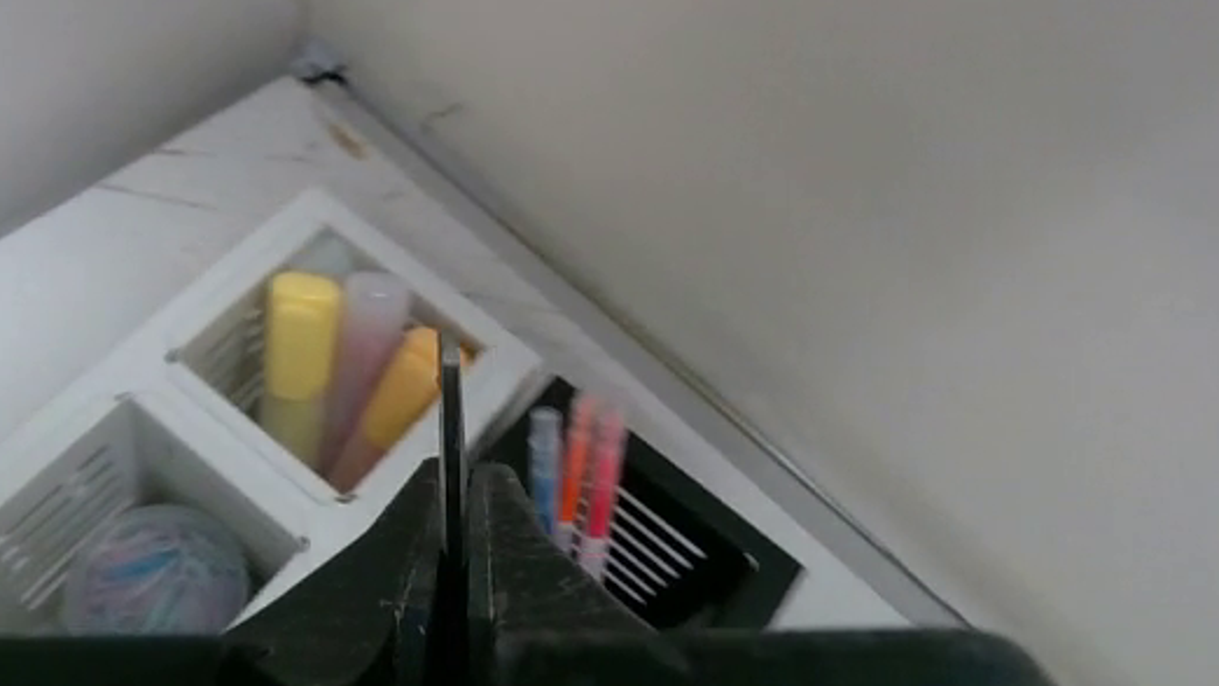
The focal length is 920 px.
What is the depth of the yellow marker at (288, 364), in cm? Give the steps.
True span: about 2.4 cm
Opposite edges: (263, 362), (333, 369)
Span in pixels = sqrt((333 - 263)^2 + (369 - 362)^2) = 70 px
Distance = focal length * true span / span in pixels = 920 * 2.4 / 70 = 31.5 cm
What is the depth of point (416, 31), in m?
0.492
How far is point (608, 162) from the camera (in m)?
0.450
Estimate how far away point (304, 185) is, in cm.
49.1
